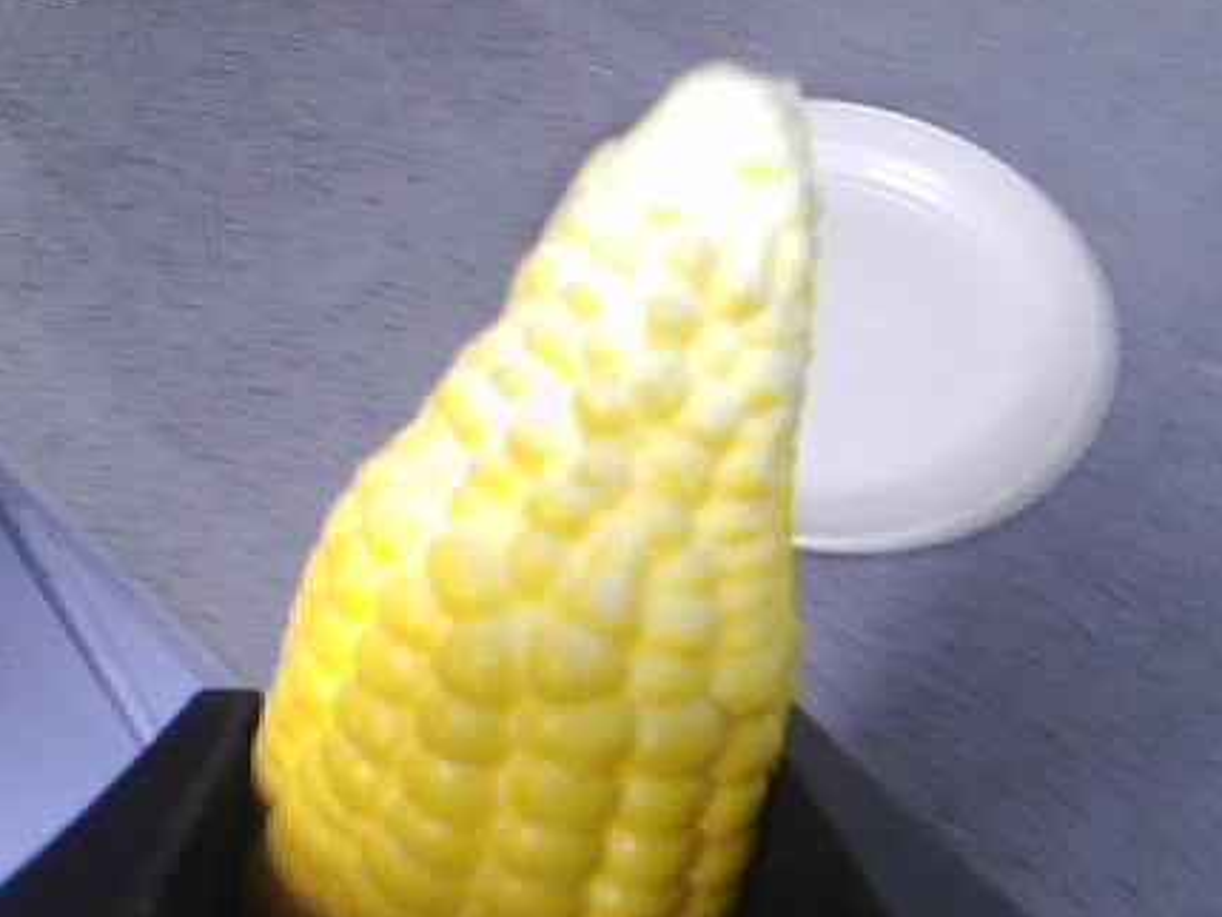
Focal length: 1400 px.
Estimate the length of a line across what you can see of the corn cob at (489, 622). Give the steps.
Physical size ≈ 3.7 cm
Opposite edges: (302, 578), (790, 693)
Size in the image = √((790 - 302)² + (693 - 578)²) = 501 px
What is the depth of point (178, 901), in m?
0.085
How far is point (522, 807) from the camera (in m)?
0.093
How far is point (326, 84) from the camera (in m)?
0.588
